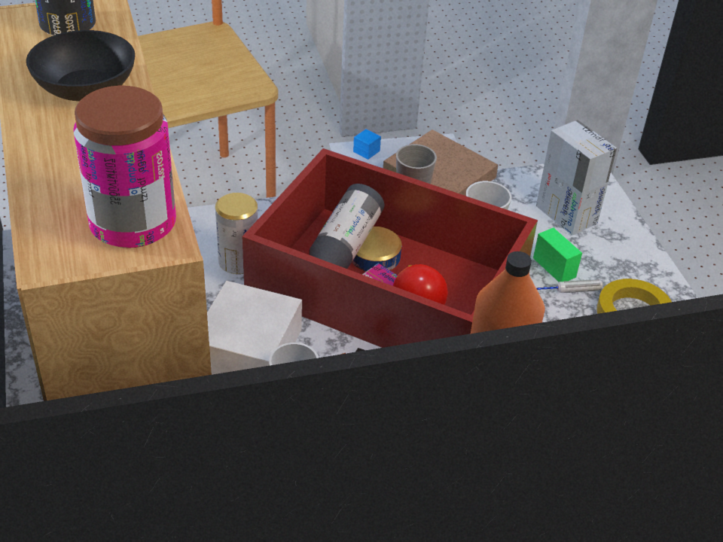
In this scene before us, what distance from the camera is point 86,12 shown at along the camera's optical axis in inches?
49.88

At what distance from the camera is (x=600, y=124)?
10.274ft

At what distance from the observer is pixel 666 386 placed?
46.86 inches

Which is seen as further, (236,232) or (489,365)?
(236,232)

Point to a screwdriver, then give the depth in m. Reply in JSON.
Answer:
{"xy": [577, 286], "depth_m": 1.711}

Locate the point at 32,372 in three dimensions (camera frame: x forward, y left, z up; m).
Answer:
(1.545, 0.478, -0.147)

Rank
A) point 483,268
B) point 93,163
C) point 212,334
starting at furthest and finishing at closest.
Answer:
point 483,268
point 212,334
point 93,163

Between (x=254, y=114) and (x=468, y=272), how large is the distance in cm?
189.0

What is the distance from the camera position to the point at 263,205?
1852 millimetres

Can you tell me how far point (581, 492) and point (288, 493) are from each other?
0.380 meters

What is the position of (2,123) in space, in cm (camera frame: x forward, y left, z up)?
(114.4, 38.5, 15.9)

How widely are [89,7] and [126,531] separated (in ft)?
2.007

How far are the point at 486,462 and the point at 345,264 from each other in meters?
0.533

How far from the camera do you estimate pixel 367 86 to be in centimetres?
330.5

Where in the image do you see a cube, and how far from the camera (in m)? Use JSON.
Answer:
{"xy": [367, 144], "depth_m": 1.940}

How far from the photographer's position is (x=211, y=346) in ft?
4.956

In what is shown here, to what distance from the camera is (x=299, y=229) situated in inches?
69.80

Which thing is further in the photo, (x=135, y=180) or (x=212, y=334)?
(x=212, y=334)

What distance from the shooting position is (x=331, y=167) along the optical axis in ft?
5.841
